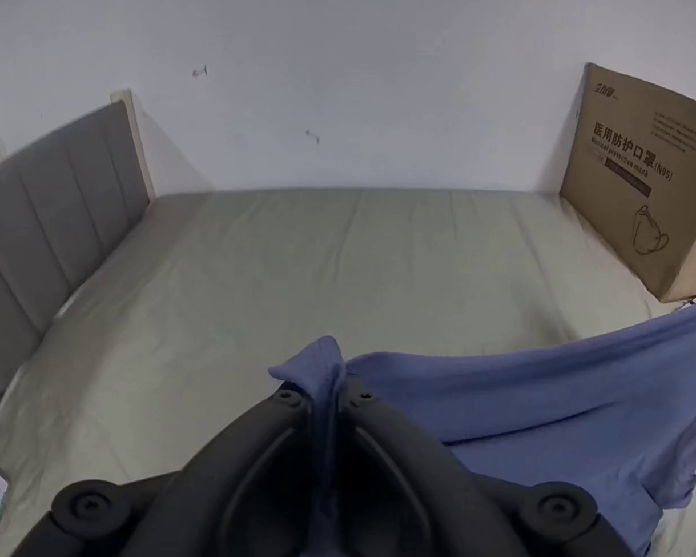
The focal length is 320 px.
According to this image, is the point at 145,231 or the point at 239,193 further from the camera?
the point at 239,193

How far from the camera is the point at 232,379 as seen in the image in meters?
0.480

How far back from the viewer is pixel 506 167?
98.6 centimetres

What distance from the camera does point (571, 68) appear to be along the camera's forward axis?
0.747m

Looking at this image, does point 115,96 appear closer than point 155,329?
No

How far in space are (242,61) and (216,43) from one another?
0.100m

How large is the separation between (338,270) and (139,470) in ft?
1.727

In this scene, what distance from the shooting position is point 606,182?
0.790 metres

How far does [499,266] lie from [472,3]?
733 mm

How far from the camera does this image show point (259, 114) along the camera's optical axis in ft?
2.800

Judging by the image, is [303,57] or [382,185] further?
[382,185]

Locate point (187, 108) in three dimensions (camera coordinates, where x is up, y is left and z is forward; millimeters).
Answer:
(512, 491, 818)

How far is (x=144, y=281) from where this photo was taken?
642mm

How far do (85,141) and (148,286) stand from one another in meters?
0.425

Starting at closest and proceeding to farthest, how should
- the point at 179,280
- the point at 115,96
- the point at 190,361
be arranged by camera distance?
the point at 190,361, the point at 179,280, the point at 115,96

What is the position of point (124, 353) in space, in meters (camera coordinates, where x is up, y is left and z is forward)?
(-0.149, 0.402, 0.492)

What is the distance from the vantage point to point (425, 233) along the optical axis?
2.624ft

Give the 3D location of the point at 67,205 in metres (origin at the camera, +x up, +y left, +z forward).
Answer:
(0.150, 0.656, 0.555)

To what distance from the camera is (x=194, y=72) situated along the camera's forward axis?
748 mm

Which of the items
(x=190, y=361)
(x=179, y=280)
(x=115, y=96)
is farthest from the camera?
(x=115, y=96)

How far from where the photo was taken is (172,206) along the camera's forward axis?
3.016 feet

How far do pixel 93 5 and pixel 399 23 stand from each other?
3.161ft

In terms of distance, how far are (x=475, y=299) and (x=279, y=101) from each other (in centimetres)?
74.7
